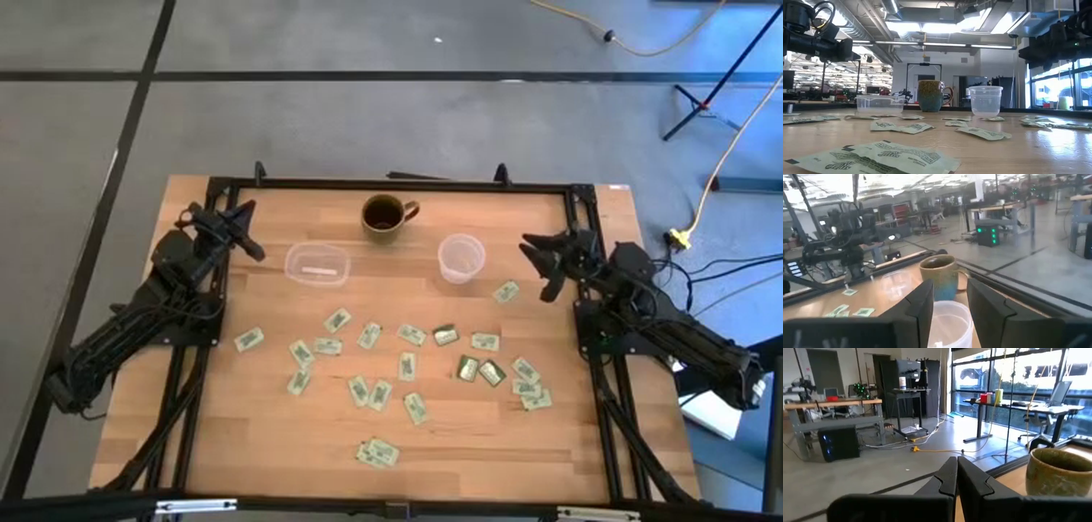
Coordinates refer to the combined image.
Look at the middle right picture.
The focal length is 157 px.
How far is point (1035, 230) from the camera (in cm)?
298.6
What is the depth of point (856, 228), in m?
0.624
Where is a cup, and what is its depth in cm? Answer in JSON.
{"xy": [945, 322], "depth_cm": 29.5}
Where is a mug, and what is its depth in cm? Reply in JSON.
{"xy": [940, 276], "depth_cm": 38.3}
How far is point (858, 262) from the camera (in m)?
0.696
